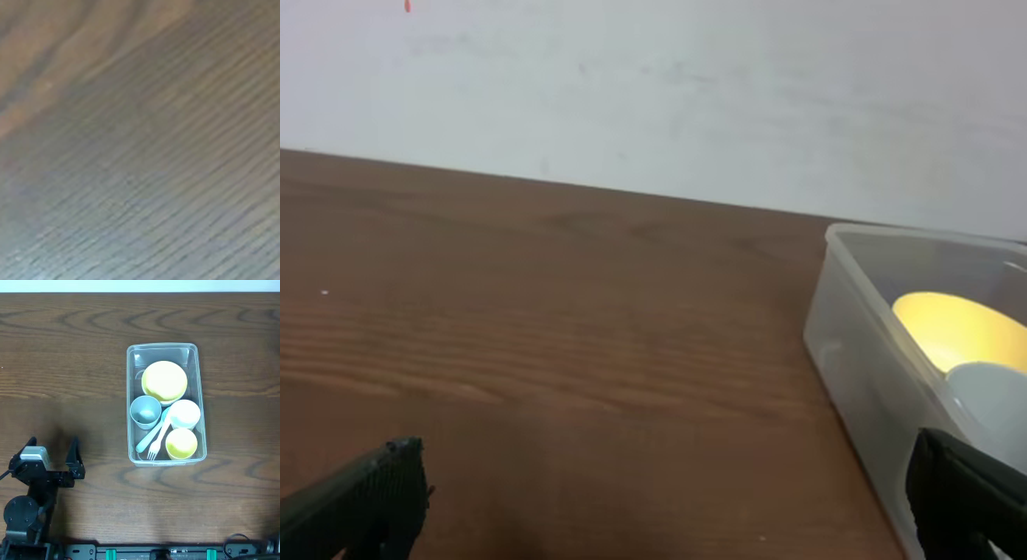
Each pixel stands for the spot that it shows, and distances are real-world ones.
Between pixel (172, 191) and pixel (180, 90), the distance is 0.050 m.
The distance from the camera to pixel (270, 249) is 0.293 m.
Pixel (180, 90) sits 0.285 m from the camera.
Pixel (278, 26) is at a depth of 0.286 m.
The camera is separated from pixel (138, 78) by 0.283 m.
